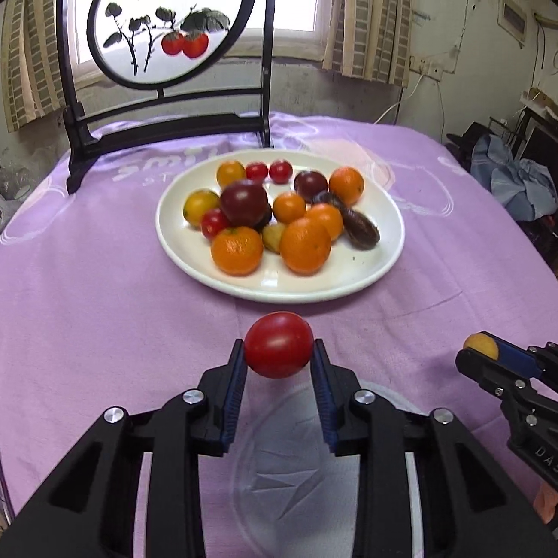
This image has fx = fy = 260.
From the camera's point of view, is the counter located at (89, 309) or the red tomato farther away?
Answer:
The counter
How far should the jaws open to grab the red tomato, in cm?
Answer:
3.0 cm
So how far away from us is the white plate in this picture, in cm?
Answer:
23.3 cm
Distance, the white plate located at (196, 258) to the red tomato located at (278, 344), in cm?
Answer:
15.5 cm
